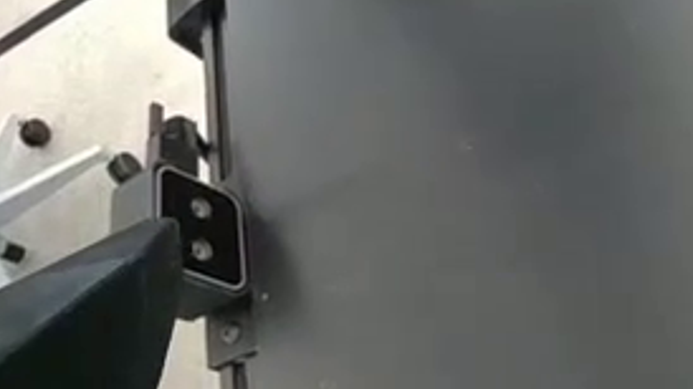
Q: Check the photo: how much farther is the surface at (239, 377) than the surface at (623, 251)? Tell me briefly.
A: About 6.8 centimeters further away.
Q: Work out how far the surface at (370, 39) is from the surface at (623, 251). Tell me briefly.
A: Around 14.5 centimeters, point to point.
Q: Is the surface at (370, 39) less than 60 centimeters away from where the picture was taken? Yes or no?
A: Yes.
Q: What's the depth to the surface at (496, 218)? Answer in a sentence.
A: The camera is 27.5 centimeters from the surface at (496, 218).
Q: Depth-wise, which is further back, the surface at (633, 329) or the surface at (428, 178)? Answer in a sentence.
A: The farther one is the surface at (428, 178).
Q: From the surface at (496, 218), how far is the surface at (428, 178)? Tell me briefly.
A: Close to 3.3 centimeters.
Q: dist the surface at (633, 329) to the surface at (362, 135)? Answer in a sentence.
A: I get 13.0 centimeters.
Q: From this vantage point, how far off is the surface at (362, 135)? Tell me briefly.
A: Approximately 32.2 centimeters.
